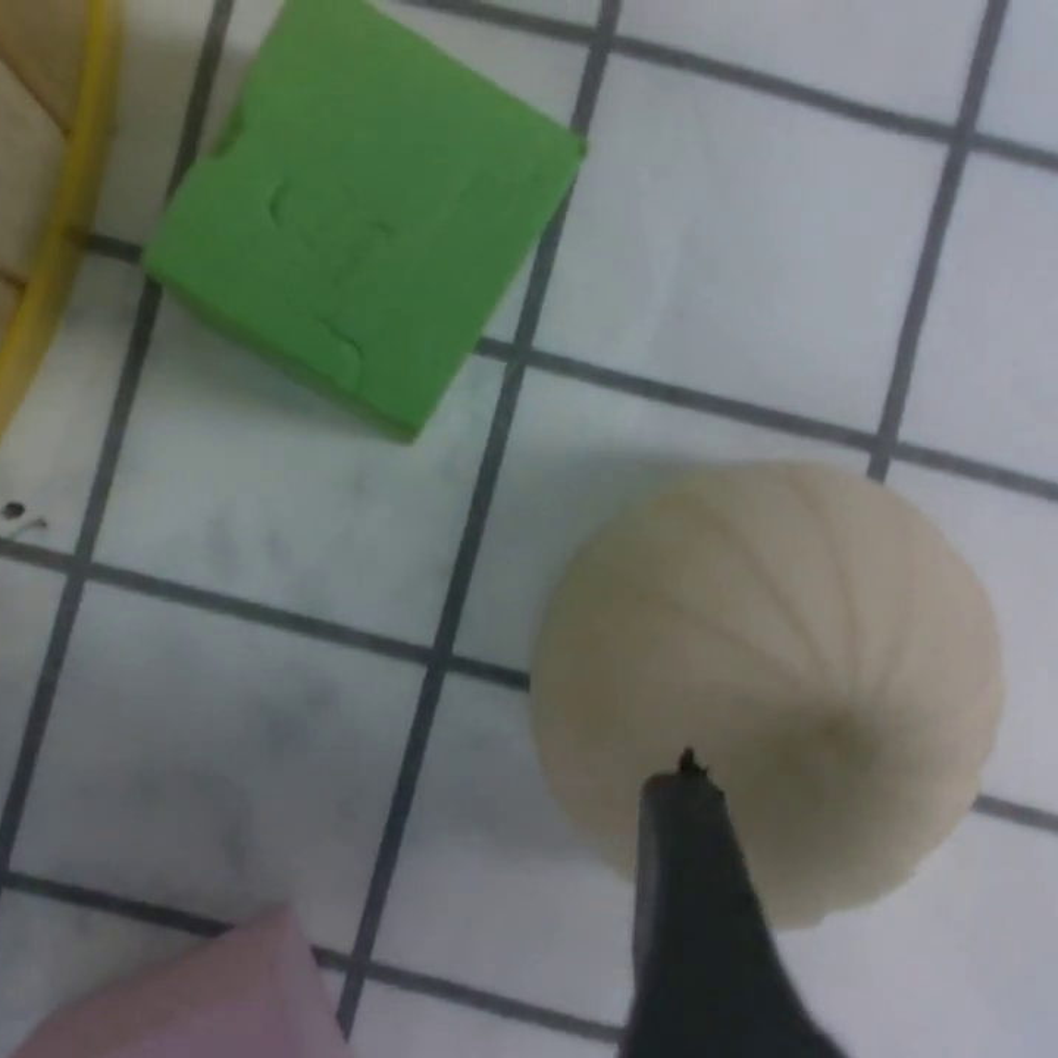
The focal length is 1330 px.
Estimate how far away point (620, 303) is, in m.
0.175
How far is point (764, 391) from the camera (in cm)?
17.5
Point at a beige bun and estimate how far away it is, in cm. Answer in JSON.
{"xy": [767, 648], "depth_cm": 13.7}
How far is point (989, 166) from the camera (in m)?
0.175
